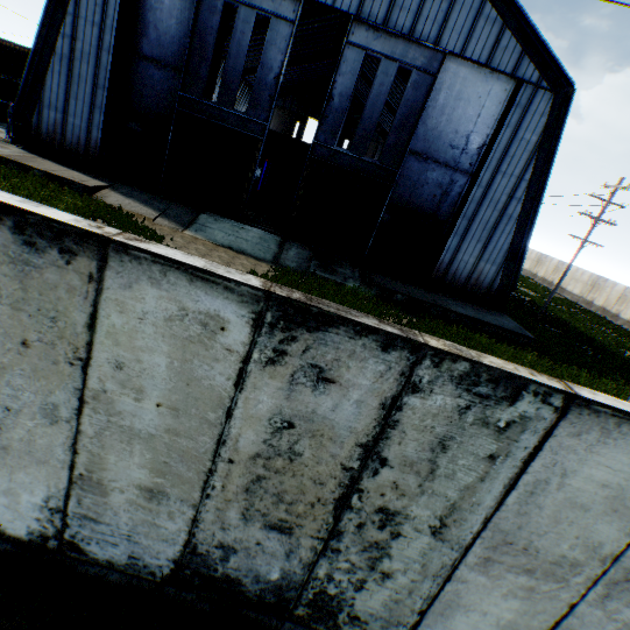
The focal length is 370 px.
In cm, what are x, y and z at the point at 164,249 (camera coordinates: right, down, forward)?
(-113, -49, 273)

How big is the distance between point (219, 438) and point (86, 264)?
176 centimetres

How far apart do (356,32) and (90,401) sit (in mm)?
19408

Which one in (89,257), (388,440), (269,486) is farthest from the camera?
(269,486)

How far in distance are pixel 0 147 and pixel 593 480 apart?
24012 millimetres

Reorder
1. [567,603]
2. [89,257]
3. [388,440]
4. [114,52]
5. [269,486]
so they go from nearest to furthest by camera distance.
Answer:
[89,257] → [388,440] → [269,486] → [567,603] → [114,52]

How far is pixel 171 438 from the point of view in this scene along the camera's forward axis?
323 centimetres

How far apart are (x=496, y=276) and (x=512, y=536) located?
19.5m

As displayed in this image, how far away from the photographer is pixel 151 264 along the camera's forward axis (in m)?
2.66

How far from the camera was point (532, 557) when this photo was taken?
11.9 ft

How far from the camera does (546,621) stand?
3930 mm

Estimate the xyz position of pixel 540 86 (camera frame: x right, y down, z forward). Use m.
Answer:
(10.46, -10.59, 17.22)

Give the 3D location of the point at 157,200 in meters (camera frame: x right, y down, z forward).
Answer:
(-7.88, -5.71, 18.06)

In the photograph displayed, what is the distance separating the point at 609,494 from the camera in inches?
131

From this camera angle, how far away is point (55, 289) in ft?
9.00

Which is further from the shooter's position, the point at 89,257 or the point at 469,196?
the point at 469,196

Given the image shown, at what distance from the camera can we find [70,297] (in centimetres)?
277

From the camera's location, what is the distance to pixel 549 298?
2497 centimetres

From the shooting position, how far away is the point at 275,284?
2.87m

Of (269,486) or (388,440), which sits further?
(269,486)

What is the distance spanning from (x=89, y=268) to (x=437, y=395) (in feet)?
9.26

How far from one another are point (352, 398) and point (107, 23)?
22.2 meters

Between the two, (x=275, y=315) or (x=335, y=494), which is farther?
(x=335, y=494)
